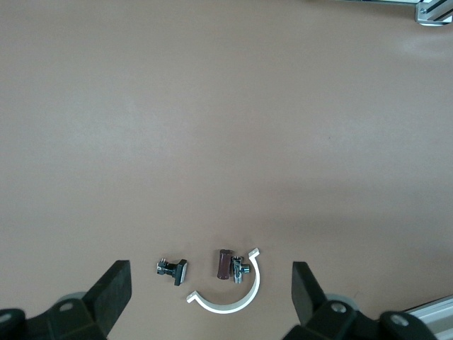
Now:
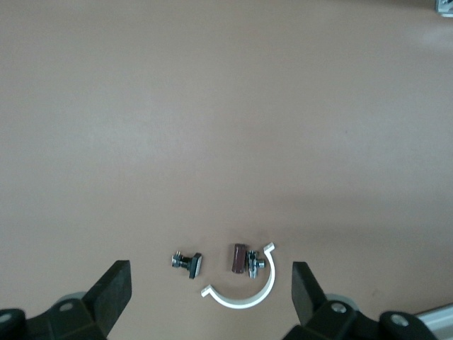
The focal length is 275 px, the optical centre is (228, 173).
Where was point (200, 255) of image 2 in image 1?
[185, 261]
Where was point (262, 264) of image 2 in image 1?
[247, 269]
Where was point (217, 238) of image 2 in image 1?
[202, 244]
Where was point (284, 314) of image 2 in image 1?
[269, 318]
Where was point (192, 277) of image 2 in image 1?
[178, 283]
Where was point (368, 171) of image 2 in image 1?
[351, 177]
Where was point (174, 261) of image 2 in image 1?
[159, 268]
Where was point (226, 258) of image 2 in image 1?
[211, 264]
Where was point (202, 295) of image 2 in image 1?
[188, 301]
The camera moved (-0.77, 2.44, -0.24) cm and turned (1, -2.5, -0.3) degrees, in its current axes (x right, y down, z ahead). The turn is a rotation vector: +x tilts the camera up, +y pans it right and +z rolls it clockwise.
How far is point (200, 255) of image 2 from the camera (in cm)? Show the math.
Match in image 1: (185, 261)
Lens distortion: small
Without the rotation = (185, 261) rotated by (-1, 2.5, 0.3) degrees = (197, 266)
Shift in y = 266 - 255 = 11 px
Pixels from centre = 266 - 173 = 93 px
Depth = (focal length × move down - pixels from centre × move ahead) / shift = (275 × 2.44 - 93 × (-0.24)) / 11 = (671 - (-22.32)) / 11 = 693.32 / 11 = 63.0 cm
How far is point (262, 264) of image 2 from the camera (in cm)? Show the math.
Match in image 1: (247, 269)
Lens distortion: small
Without the rotation = (247, 269) rotated by (-1, 2.5, 0.3) degrees = (259, 275)
Shift in y = 275 - 264 = 11 px
Pixels from centre = 275 - 173 = 102 px
Depth = (focal length × move down - pixels from centre × move ahead) / shift = (275 × 2.44 - 102 × (-0.24)) / 11 = (671 - (-24.48)) / 11 = 695.48 / 11 = 63.2 cm
